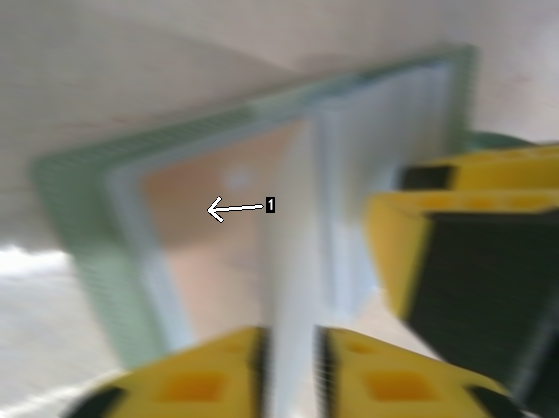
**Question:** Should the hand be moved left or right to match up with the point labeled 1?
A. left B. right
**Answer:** A

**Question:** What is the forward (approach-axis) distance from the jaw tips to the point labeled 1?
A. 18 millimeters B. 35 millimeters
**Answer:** B

